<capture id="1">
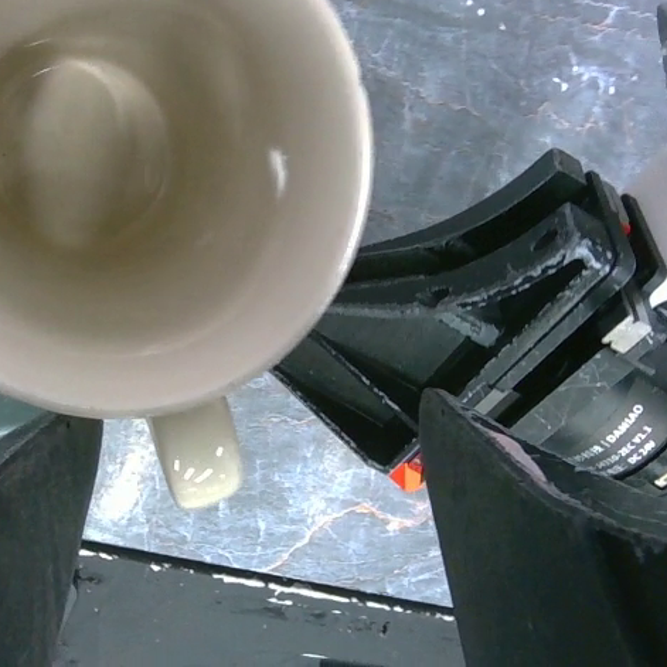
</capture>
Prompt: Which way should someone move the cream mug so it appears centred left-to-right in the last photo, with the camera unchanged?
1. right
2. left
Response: 1

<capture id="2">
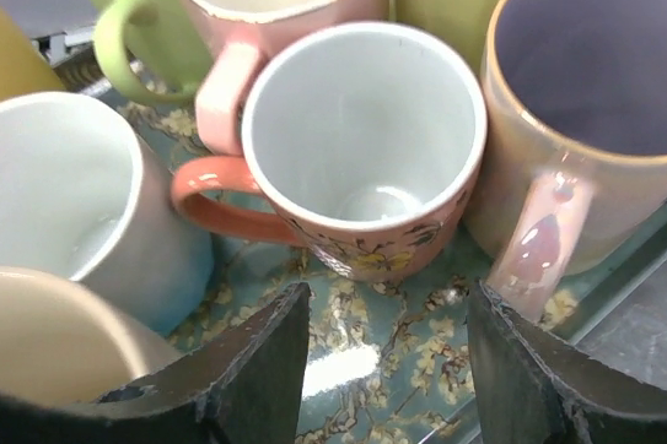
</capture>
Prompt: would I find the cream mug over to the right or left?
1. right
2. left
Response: 1

